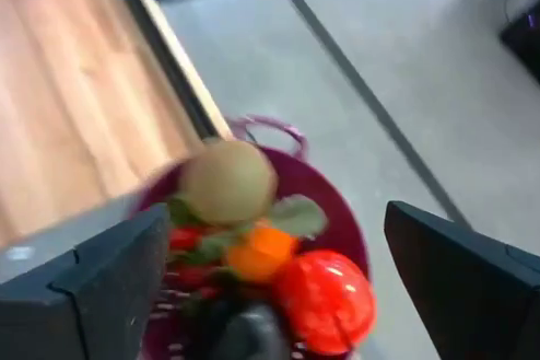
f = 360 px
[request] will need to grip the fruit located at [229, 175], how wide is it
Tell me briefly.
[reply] Probably around 55 mm.
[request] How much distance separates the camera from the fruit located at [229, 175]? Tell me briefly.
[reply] It's roughly 187 mm from the lens.
